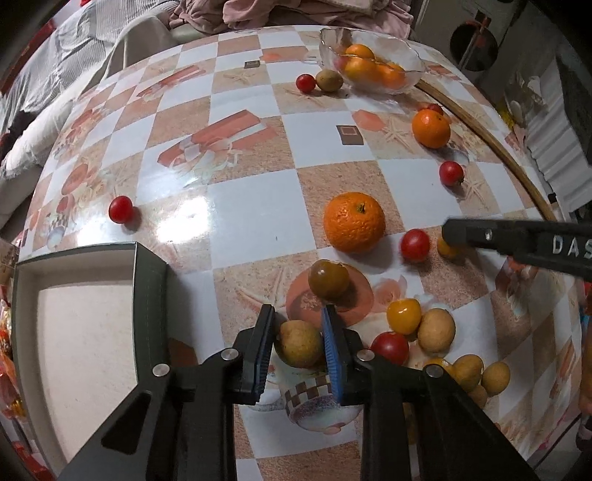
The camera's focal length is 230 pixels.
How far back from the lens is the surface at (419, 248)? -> Roughly 126mm
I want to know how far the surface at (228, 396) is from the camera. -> Roughly 62mm
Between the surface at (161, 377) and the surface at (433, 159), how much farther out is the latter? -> Roughly 110mm
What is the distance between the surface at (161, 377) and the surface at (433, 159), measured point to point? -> Roughly 242mm
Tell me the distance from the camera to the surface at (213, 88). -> Roughly 192mm
